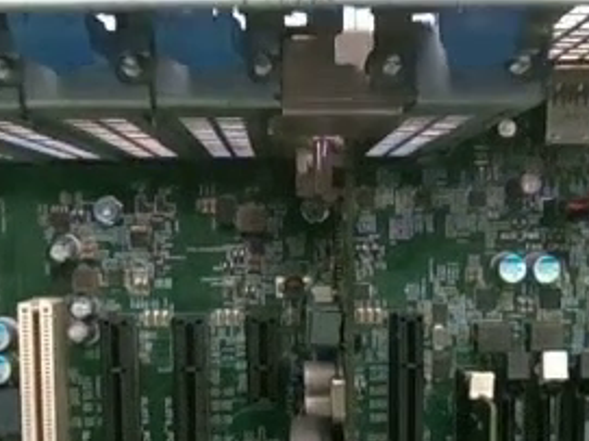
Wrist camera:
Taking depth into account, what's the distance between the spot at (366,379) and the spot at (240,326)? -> They're about 1.5 inches apart.
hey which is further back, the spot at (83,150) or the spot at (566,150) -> The spot at (566,150) sits farther back.
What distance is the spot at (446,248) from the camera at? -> It's roughly 9.6 inches from the lens.
